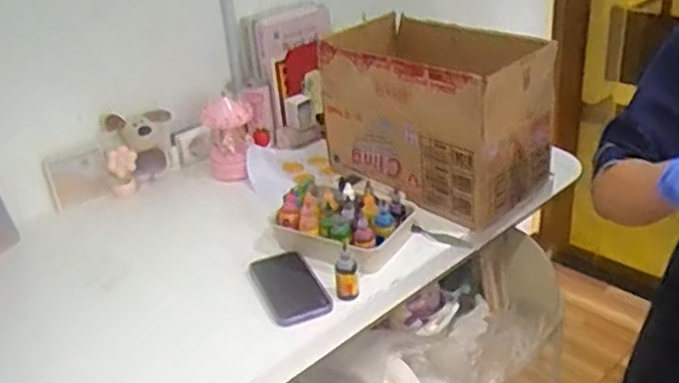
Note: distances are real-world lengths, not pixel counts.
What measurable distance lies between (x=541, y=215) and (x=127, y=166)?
144.8 cm

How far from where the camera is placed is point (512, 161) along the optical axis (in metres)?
1.037

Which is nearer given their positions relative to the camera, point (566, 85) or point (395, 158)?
point (395, 158)

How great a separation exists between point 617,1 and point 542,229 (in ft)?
3.295

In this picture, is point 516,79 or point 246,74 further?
point 246,74

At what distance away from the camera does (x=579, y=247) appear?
2230 millimetres

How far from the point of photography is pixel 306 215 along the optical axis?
1014 mm

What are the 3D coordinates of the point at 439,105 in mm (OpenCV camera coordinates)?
(144, -124, 1018)

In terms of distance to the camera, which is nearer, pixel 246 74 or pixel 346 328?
pixel 346 328

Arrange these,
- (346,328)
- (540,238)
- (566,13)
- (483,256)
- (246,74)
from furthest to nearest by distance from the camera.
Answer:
(540,238)
(566,13)
(246,74)
(483,256)
(346,328)

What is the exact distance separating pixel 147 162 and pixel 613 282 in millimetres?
1673

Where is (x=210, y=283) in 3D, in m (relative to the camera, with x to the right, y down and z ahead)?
(-0.216, 0.154, 1.183)

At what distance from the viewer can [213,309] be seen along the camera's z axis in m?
1.197

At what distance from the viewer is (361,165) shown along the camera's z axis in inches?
46.76

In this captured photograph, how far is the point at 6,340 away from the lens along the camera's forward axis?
997 millimetres

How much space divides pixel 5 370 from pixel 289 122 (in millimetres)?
618

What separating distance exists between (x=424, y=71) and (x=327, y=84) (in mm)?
207

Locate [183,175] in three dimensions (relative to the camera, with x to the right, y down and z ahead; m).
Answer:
(-0.271, -0.028, 1.233)

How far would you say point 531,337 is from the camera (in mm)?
1091

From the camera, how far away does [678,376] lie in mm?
1107

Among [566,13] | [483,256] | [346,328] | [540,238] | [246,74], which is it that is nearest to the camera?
[346,328]

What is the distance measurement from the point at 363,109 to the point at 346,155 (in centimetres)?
9.9

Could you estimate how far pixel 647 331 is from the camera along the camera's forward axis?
1.117 m
